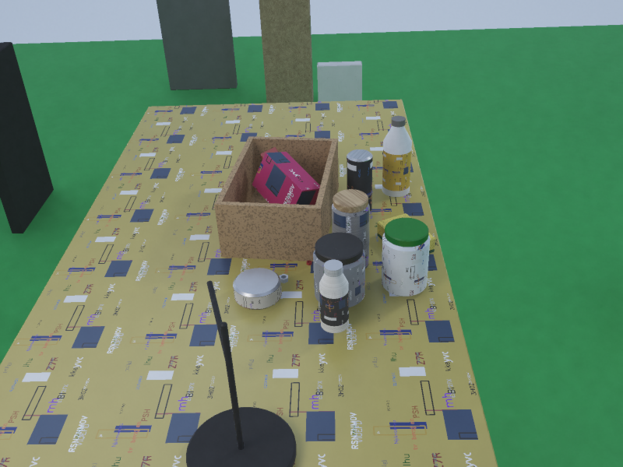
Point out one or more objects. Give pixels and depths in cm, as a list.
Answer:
- box (285, 180): 131.8 cm
- can (360, 172): 135.3 cm

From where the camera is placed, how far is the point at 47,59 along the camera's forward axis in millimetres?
5268

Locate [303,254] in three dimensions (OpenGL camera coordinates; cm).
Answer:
(-1.6, -4.0, -127.1)

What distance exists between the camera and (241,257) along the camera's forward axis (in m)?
1.296

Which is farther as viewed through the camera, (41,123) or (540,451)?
(41,123)

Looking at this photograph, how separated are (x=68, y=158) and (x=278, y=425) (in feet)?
10.465

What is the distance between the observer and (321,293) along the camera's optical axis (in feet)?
3.525

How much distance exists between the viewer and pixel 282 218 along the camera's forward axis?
123.3 centimetres

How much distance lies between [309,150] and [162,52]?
165.97 inches

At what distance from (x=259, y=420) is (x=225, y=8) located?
3.792 metres

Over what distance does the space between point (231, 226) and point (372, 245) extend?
281 millimetres

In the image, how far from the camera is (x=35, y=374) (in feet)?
3.436

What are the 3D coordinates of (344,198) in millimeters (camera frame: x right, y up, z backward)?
(59, 62, -1181)

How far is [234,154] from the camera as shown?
1.683m

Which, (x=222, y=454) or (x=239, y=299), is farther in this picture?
(x=239, y=299)

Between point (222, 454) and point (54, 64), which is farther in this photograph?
point (54, 64)

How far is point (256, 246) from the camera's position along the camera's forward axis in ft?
4.188

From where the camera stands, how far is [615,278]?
2.646 meters
